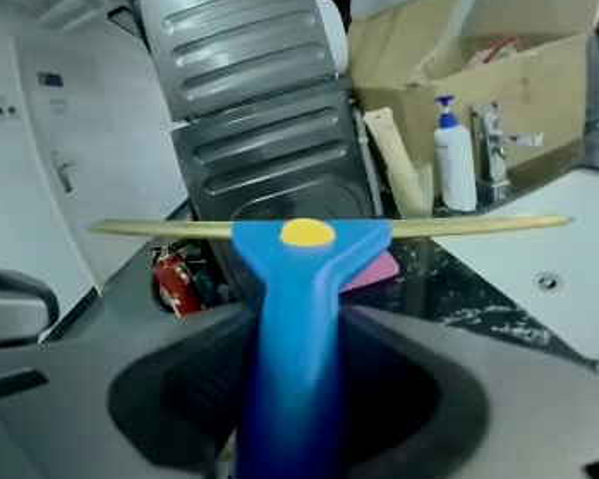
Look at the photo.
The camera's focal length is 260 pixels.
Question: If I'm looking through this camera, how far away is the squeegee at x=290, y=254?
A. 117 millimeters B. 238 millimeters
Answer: A

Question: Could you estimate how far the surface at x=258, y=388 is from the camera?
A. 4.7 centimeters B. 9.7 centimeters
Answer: B

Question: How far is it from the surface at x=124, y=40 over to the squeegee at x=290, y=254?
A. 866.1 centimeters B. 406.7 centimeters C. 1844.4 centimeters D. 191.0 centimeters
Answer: B

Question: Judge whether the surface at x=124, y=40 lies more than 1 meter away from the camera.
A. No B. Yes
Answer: B

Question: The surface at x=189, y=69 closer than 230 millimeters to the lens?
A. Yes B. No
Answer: B

